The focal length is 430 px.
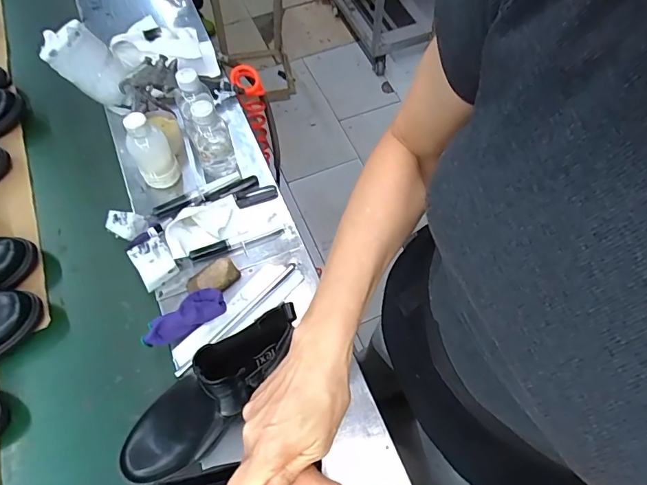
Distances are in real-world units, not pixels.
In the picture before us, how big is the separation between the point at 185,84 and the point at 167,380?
0.44 meters

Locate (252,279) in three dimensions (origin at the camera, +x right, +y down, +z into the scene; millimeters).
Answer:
(-105, 56, 642)

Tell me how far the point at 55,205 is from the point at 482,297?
76.7cm

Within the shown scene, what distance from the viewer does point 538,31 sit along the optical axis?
7.67 inches

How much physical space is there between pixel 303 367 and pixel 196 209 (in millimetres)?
403

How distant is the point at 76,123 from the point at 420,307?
68.6 centimetres

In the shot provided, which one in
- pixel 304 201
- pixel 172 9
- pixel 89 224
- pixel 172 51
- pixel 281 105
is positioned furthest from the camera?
pixel 281 105

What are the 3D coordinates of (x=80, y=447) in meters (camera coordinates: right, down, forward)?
(-0.324, 0.274, 0.584)

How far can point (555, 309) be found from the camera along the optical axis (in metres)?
0.21

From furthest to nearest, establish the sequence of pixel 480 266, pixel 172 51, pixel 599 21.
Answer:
1. pixel 172 51
2. pixel 480 266
3. pixel 599 21

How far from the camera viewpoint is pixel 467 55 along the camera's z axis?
256 millimetres

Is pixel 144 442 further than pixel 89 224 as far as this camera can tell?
No

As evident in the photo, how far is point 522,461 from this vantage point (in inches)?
19.95

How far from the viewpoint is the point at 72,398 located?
603mm

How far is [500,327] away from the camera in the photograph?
9.57 inches

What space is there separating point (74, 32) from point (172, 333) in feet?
1.60

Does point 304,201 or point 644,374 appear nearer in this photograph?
point 644,374

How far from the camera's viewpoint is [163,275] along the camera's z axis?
2.083ft

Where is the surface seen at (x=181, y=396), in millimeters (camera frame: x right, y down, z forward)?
(-172, 187, 527)

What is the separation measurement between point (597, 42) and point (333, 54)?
79.41 inches

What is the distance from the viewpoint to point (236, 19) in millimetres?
2093

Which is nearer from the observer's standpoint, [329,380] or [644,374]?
[644,374]

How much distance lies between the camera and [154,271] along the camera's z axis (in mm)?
629
